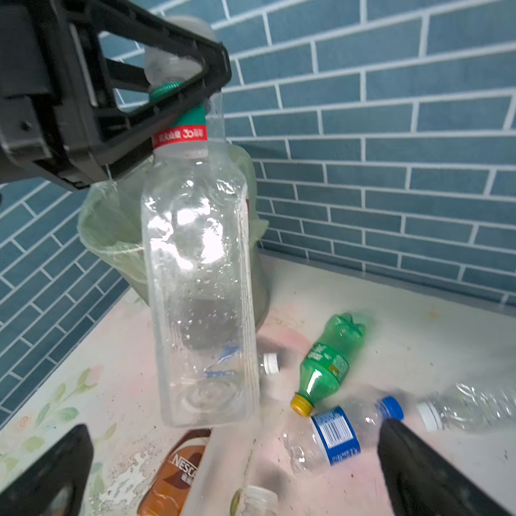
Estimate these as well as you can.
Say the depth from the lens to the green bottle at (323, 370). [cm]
about 41.9 cm
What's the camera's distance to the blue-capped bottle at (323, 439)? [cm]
about 36.4 cm
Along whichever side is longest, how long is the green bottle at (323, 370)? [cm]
about 16.1 cm
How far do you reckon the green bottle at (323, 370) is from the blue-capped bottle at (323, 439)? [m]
about 0.086 m
